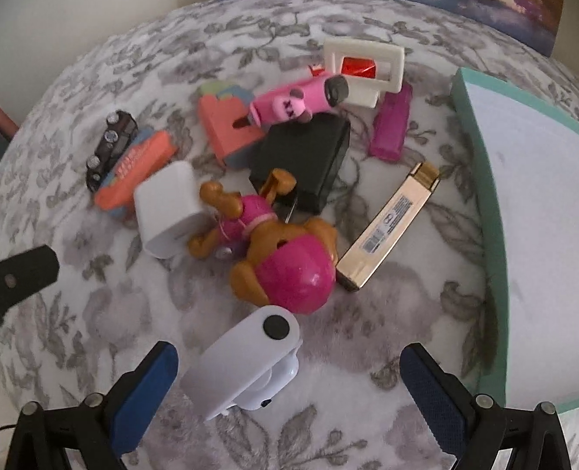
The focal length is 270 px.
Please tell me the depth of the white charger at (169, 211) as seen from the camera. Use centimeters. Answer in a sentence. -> Looking through the camera, the white charger at (169, 211) is about 13.1 centimeters away.
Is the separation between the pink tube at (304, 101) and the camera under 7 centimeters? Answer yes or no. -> No
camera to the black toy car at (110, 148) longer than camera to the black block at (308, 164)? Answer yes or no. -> Yes
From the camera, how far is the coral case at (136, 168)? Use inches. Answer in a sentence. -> The distance from the camera to the coral case at (136, 168) is 6.2 inches.
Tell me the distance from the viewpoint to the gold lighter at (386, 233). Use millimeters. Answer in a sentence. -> The gold lighter at (386, 233) has a depth from the camera of 117 millimeters.
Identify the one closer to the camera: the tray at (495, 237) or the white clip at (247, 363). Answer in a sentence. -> Looking at the tray at (495, 237) and the white clip at (247, 363), what sits nearer the lens is the white clip.
